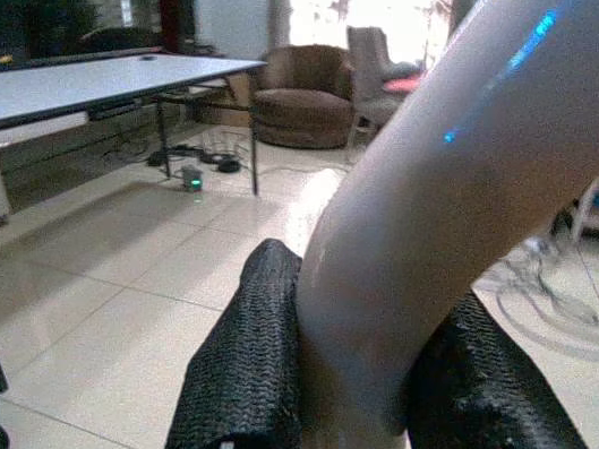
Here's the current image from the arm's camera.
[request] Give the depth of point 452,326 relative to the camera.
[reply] 65 mm.
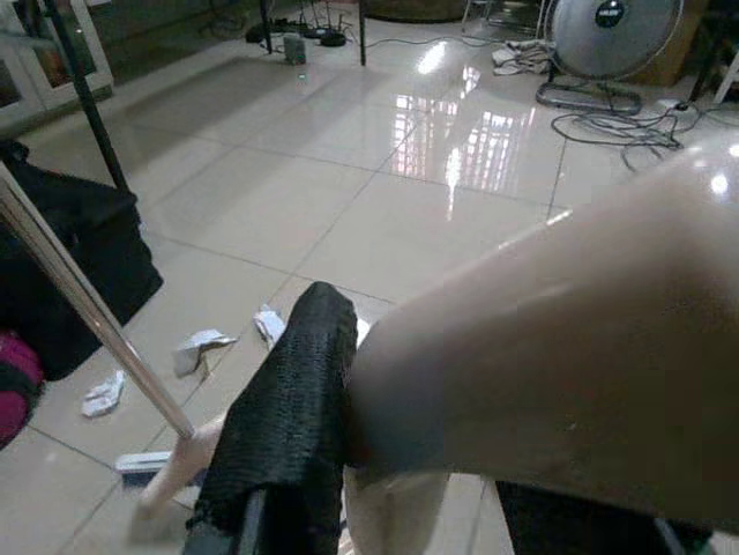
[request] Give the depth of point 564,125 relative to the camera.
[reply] 1648 mm.
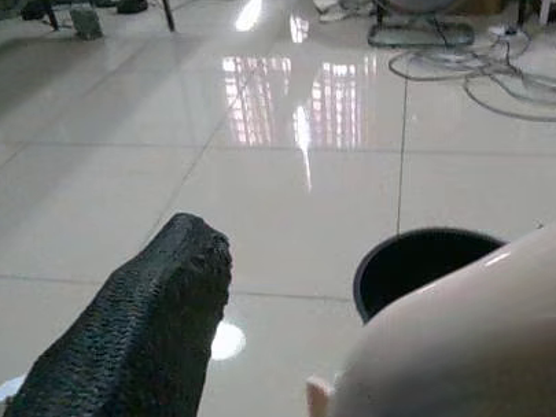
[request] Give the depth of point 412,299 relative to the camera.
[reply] 178 mm.
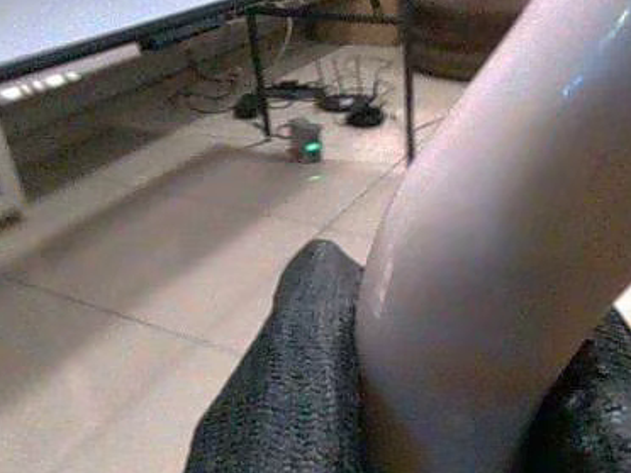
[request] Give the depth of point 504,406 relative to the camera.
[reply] 64 mm.
